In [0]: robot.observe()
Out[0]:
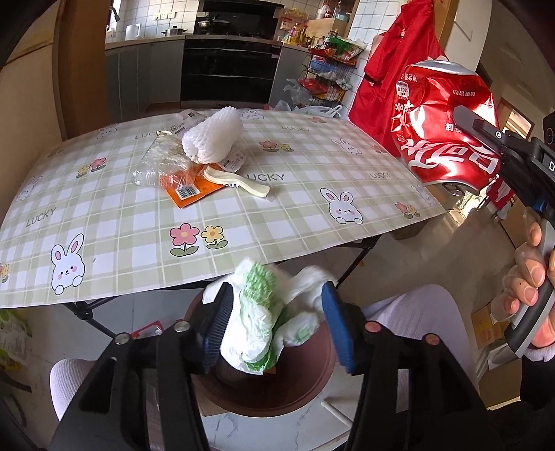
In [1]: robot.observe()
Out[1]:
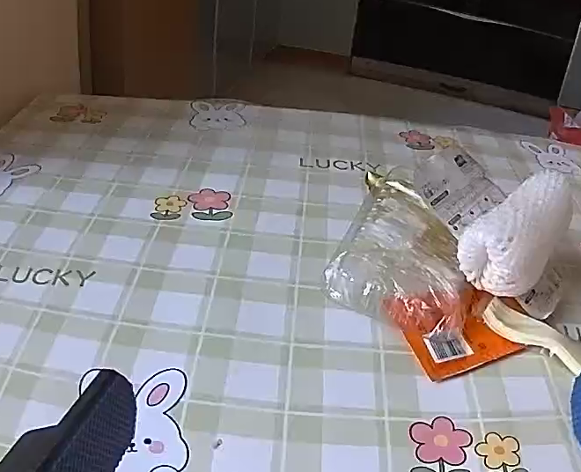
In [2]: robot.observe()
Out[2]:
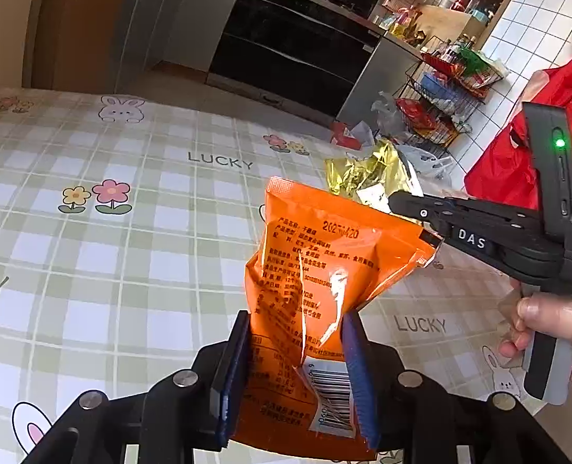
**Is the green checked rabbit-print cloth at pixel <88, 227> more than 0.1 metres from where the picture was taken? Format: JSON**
{"value": true}

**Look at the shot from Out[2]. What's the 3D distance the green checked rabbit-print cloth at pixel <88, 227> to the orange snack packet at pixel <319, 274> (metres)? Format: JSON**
{"value_m": 0.243}

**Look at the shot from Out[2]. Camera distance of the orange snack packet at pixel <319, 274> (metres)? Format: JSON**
{"value_m": 0.123}

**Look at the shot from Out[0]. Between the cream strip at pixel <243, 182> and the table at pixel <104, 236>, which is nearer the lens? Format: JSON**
{"value": "table"}

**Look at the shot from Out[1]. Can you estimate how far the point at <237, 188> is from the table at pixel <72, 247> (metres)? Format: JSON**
{"value_m": 0.181}

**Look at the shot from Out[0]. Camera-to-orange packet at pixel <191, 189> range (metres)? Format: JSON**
{"value_m": 0.328}

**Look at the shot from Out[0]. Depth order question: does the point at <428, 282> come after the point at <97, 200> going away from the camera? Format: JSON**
{"value": true}

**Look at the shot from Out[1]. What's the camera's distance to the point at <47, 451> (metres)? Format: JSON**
{"value_m": 0.084}

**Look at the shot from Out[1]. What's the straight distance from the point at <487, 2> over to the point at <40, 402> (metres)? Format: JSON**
{"value_m": 2.150}

